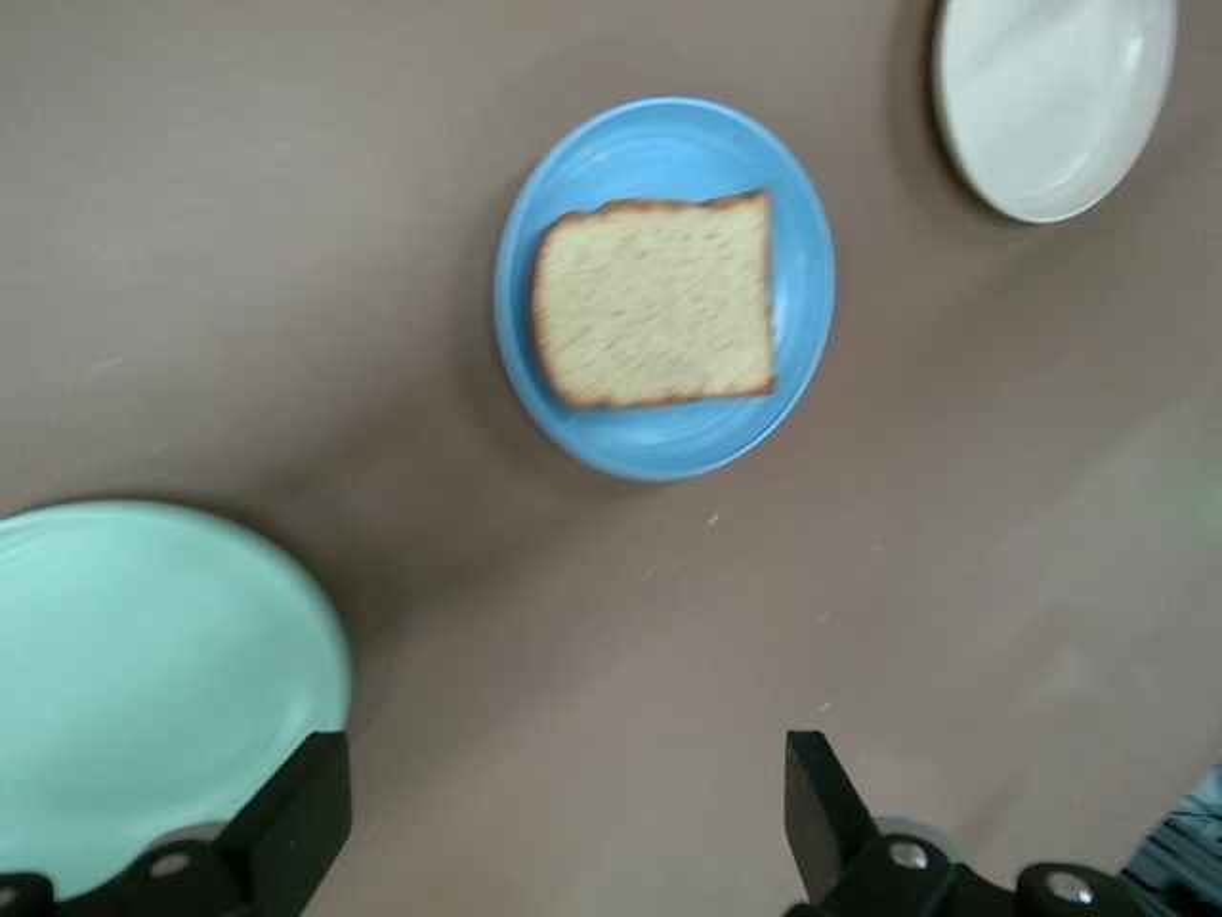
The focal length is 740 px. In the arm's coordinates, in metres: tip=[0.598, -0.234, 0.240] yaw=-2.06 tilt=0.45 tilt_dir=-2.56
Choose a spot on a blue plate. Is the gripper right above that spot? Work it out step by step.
Blue plate: at (652, 148)
Where the gripper would land: (409, 459)
Error right in the image: about 0.141 m
Error up in the image: about 0.155 m
Image right, in the arm's axes = (cos(yaw), sin(yaw)) = (cos(-2.06), sin(-2.06)) = (-0.470, -0.883)
Image up, in the arm's axes = (-sin(yaw), cos(yaw)) = (0.883, -0.470)
Move = error right * image right + error up * image up = 0.141 * (-0.470, -0.883) + 0.155 * (0.883, -0.470) = (0.071, -0.197) m
Goal = tip + move = (0.598, -0.234) + (0.071, -0.197) = (0.669, -0.431) m
Distance to move = sqrt(0.071^2 + (-0.197)^2) = 0.209 m
Lined up (within 0.02 m)? 0.209 >= 0.02, so no
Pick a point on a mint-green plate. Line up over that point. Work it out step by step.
Mint-green plate: at (172, 648)
Where the gripper would land: (409, 459)
Error right in the image: about -0.122 m
Error up in the image: about -0.077 m
Image right, in the arm's axes = (cos(yaw), sin(yaw)) = (cos(-2.06), sin(-2.06)) = (-0.470, -0.883)
Image up, in the arm's axes = (-sin(yaw), cos(yaw)) = (0.883, -0.470)
Move = error right * image right + error up * image up = -0.122 * (-0.470, -0.883) + (-0.077) * (0.883, -0.470) = (-0.011, 0.144) m
Goal = tip + move = (0.598, -0.234) + (-0.011, 0.144) = (0.587, -0.090) m
Distance to move = sqrt((-0.011)^2 + 0.144^2) = 0.144 m
Lined up before moving (within 0.02 m)? 0.144 >= 0.02, so no
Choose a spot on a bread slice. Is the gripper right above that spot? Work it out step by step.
Bread slice: at (652, 295)
Where the gripper would land: (409, 459)
Error right in the image: about 0.132 m
Error up in the image: about 0.079 m
Image right, in the arm's axes = (cos(yaw), sin(yaw)) = (cos(-2.06), sin(-2.06)) = (-0.470, -0.883)
Image up, in the arm's axes = (-sin(yaw), cos(yaw)) = (0.883, -0.470)
Move = error right * image right + error up * image up = 0.132 * (-0.470, -0.883) + 0.079 * (0.883, -0.470) = (0.008, -0.154) m
Goal = tip + move = (0.598, -0.234) + (0.008, -0.154) = (0.606, -0.388) m
Distance to move = sqrt(0.008^2 + (-0.154)^2) = 0.154 m
Lined up (within 0.02 m)? 0.154 >= 0.02, so no
